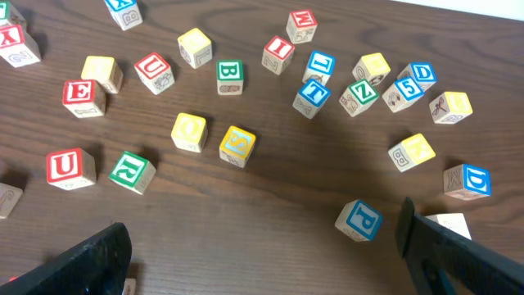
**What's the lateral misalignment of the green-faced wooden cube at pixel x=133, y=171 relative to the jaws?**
Left 0.121 m.

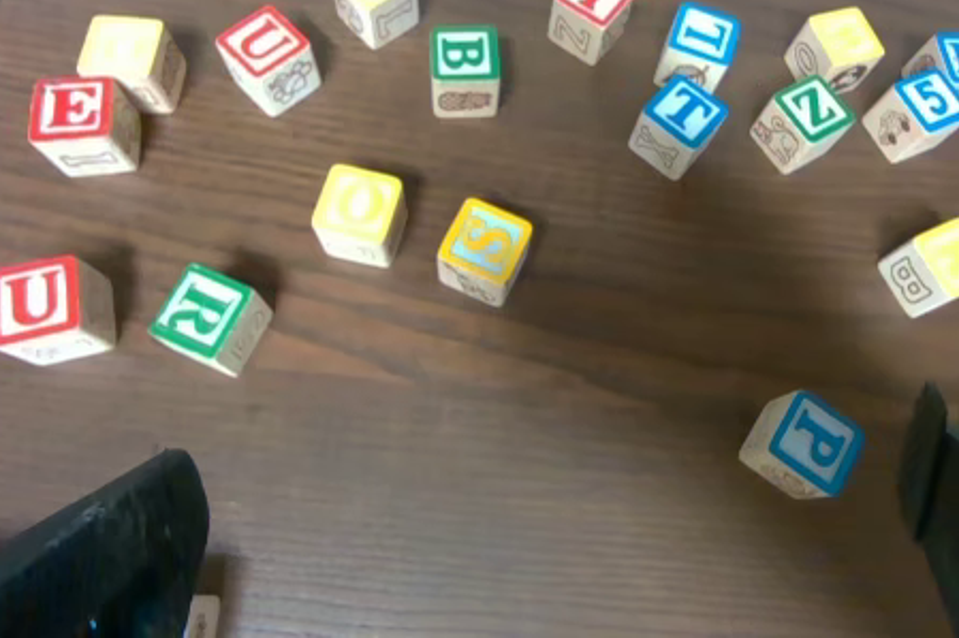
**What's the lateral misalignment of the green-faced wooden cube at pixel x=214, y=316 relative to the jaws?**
Left 0.121 m.

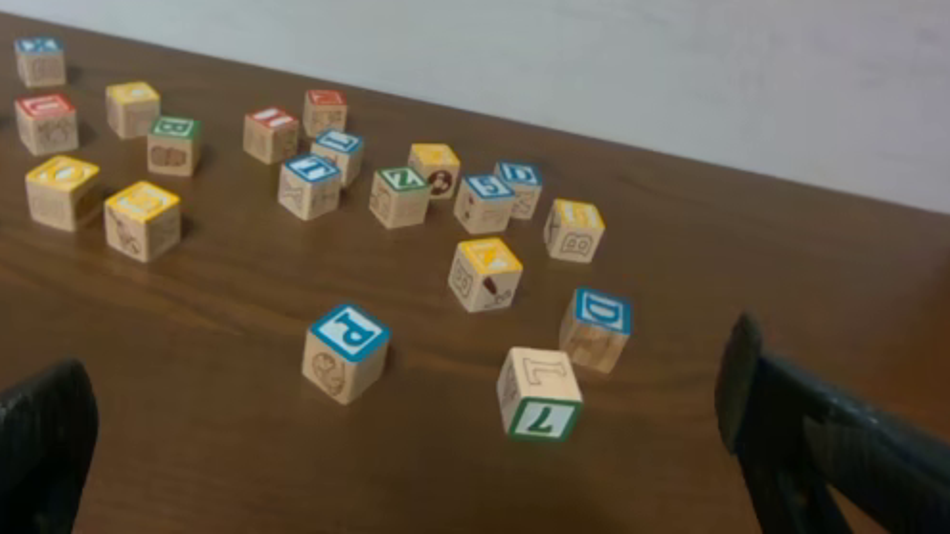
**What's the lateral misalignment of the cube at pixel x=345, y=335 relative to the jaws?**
Left 0.027 m.

